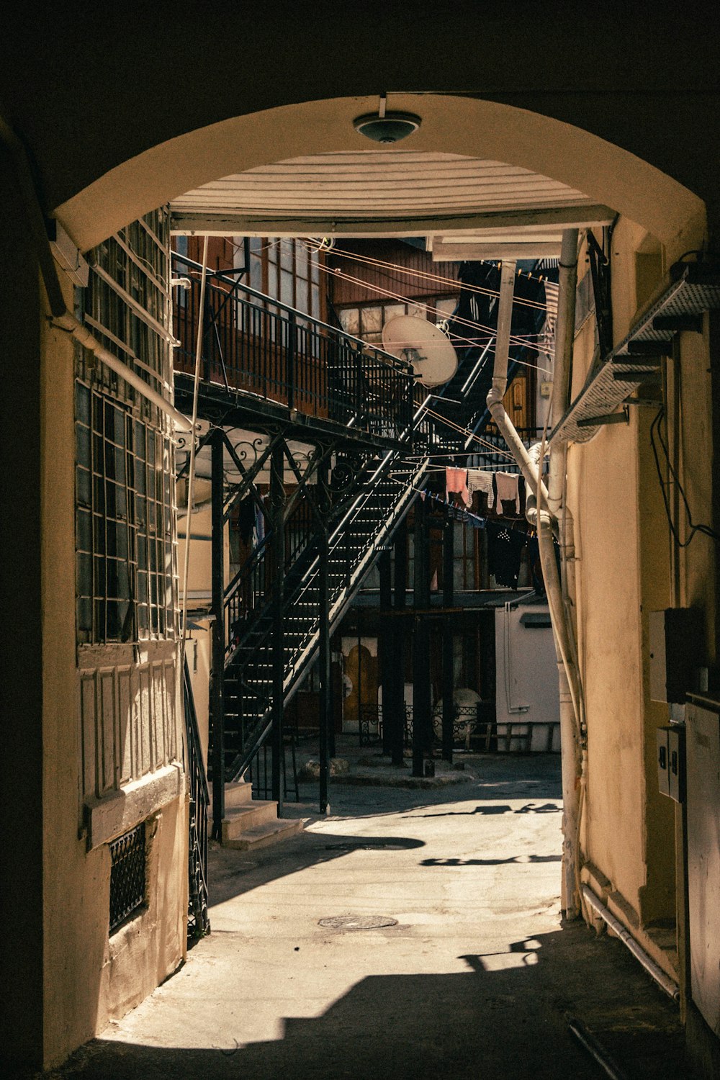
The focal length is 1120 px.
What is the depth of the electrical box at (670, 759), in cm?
537.5
